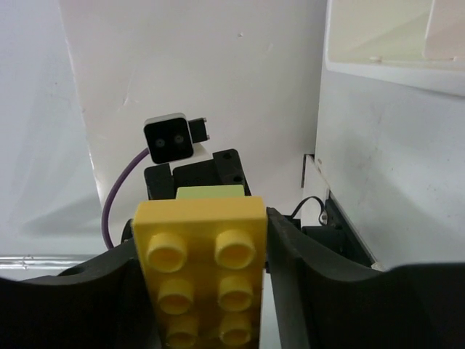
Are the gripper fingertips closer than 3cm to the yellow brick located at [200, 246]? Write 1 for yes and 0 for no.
0
